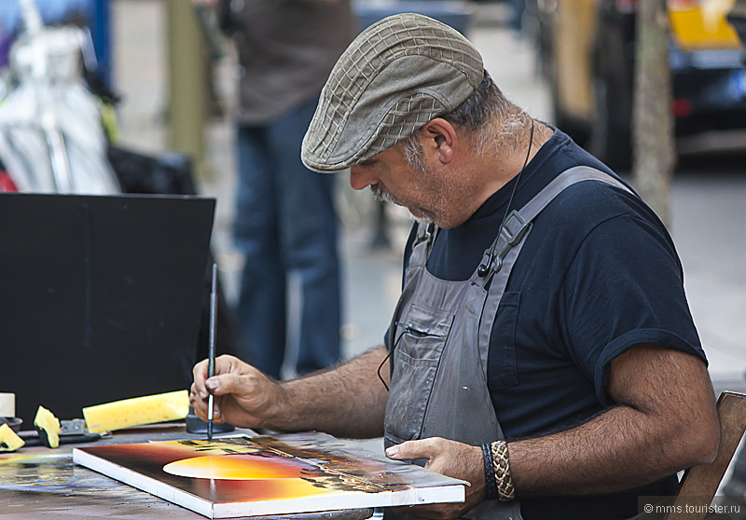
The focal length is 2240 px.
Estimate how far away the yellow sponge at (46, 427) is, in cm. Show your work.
Edges: (46, 408), (46, 446)
Actual size ≈ 7.1 cm
Size in the image = 446 - 408 = 38 px
Distance = focal length · actual size / size in the image = 2240 · 7.1 / 38 = 418.5 cm
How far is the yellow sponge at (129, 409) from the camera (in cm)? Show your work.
Edges: (84, 421), (189, 403)
Actual size ≈ 21.2 cm
Size in the image = √((189 - 84)² + (421 - 403)²) = 107 px
Distance = focal length · actual size / size in the image = 2240 · 21.2 / 107 = 443.8 cm
